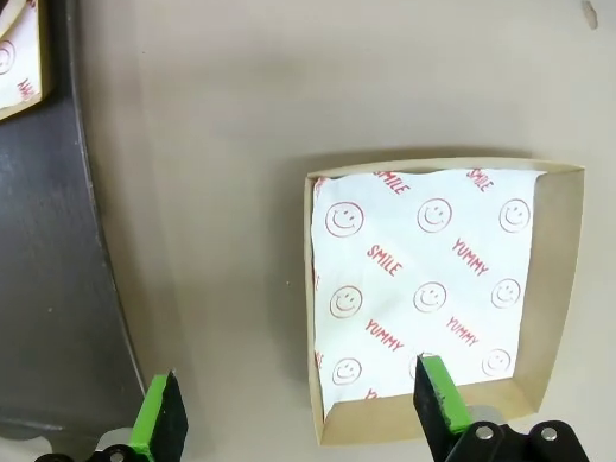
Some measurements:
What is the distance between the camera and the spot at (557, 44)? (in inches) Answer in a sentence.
From the viewpoint of this photo, the spot at (557, 44) is 7.1 inches away.

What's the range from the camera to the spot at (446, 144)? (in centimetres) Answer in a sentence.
The spot at (446, 144) lies at roughly 19.5 centimetres from the camera.

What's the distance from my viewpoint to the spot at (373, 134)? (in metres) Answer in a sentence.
From the viewpoint of this photo, the spot at (373, 134) is 0.193 metres away.

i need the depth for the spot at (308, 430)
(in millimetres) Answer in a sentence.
In this image, the depth of the spot at (308, 430) is roughly 241 millimetres.

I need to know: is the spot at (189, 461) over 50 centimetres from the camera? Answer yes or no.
No

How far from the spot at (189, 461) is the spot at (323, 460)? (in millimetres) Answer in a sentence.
The actual distance between the spot at (323, 460) and the spot at (189, 461) is close to 88 millimetres.

